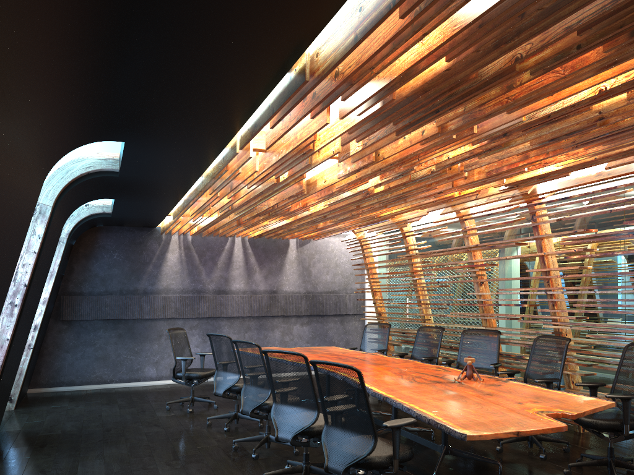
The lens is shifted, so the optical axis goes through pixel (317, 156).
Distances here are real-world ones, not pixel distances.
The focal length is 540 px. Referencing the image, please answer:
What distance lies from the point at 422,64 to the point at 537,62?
25.8 inches

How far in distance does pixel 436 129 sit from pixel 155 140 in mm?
2513

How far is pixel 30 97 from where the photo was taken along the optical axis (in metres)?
3.19

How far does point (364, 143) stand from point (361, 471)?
2.54 metres

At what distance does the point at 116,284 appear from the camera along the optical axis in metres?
10.5

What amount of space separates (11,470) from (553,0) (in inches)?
238

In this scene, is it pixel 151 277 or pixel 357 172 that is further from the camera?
pixel 151 277

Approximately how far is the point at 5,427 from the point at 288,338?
5.67 m

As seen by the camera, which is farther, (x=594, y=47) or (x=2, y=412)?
(x=2, y=412)

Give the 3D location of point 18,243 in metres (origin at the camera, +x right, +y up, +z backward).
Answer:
(-2.36, -0.70, -4.31)

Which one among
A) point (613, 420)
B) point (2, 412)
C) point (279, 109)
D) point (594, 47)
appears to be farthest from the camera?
point (2, 412)

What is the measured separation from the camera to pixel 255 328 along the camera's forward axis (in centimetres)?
1131

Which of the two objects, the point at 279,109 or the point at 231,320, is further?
the point at 231,320

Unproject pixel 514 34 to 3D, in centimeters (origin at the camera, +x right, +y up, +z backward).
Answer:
(103, 63, -283)

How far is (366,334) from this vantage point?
9.33 meters

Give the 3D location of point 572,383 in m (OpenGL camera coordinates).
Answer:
(3.04, -2.70, -6.46)

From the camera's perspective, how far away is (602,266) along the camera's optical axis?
23.0ft

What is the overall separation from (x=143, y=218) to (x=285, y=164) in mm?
4996

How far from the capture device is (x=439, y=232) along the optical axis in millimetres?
10501

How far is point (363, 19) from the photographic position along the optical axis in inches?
113

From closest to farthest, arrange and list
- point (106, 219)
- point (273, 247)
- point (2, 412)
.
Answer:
point (2, 412) → point (106, 219) → point (273, 247)

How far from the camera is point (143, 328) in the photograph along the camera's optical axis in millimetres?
10517

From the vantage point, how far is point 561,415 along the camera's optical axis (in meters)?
3.87
